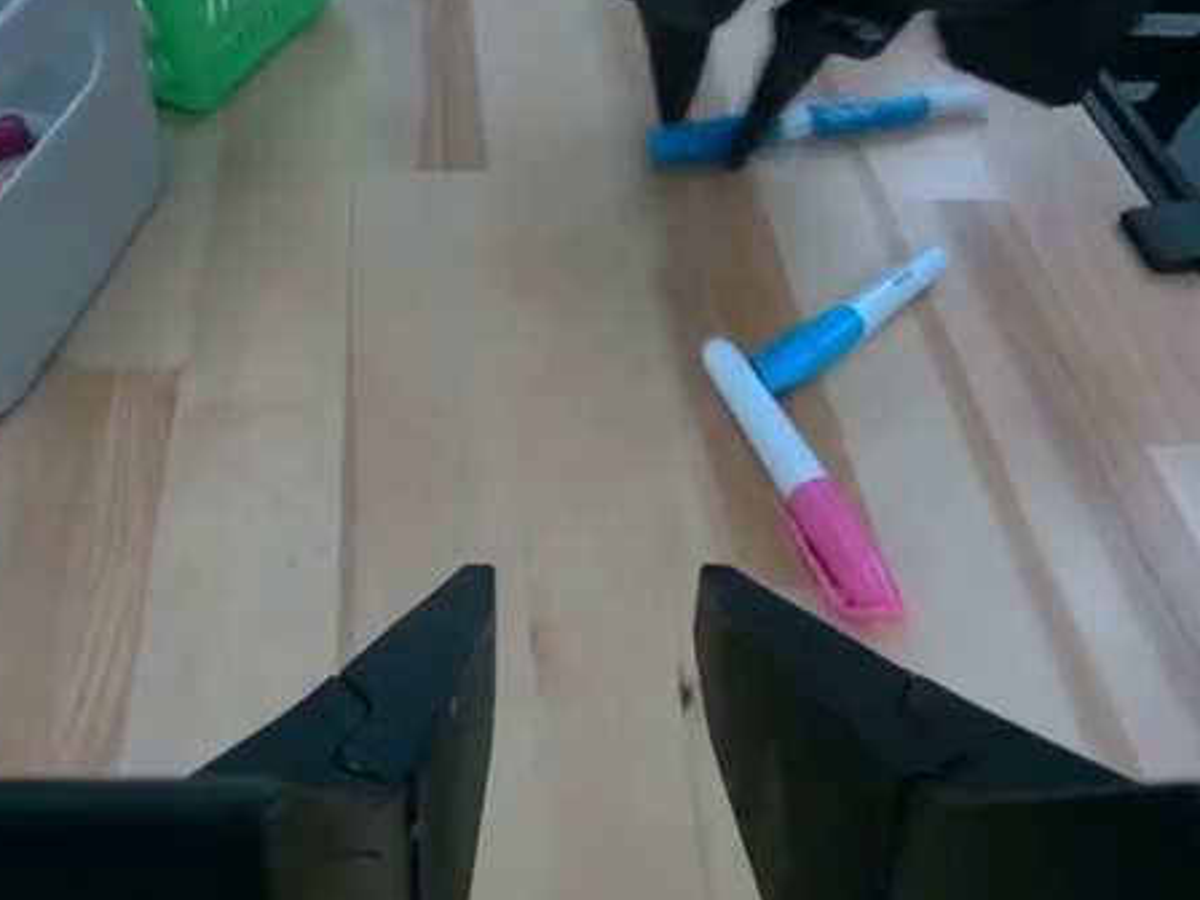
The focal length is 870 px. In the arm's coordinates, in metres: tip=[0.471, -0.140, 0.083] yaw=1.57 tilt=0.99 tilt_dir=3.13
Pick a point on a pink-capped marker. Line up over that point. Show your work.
Pink-capped marker: at (802, 483)
Going straight down, the gripper lands at: (564, 804)
Offset right in the picture ≈ 0.060 m
Offset up in the picture ≈ 0.073 m
Picture right, in the arm's axes = (cos(yaw), sin(yaw)) = (cos(1.57), sin(1.57)) = (0.001, 1.000)
Picture up, in the arm's axes = (-sin(yaw), cos(yaw)) = (-1.000, 0.001)
Move = offset right × picture right + offset up × picture up = 0.060 × (0.001, 1.000) + 0.073 × (-1.000, 0.001) = (-0.073, 0.060) m
New position = tip + move = (0.471, -0.140) + (-0.073, 0.060) = (0.398, -0.080) m
Length of the move = √((-0.073)² + 0.060²) = 0.094 m
Lined up to begin with (within 0.02 m)? 0.094 ≥ 0.02, so no
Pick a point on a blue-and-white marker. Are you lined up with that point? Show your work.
Blue-and-white marker: at (855, 322)
Going straight down, the gripper lands at: (564, 804)
Offset right in the picture ≈ 0.085 m
Offset up in the picture ≈ 0.127 m
Picture right, in the arm's axes = (cos(yaw), sin(yaw)) = (cos(1.57), sin(1.57)) = (0.001, 1.000)
Picture up, in the arm's axes = (-sin(yaw), cos(yaw)) = (-1.000, 0.001)
Move = offset right × picture right + offset up × picture up = 0.085 × (0.001, 1.000) + 0.127 × (-1.000, 0.001) = (-0.127, 0.085) m
New position = tip + move = (0.471, -0.140) + (-0.127, 0.085) = (0.344, -0.055) m
Length of the move = √((-0.127)² + 0.085²) = 0.153 m
Lined up (within 0.02 m)? 0.153 ≥ 0.02, so no
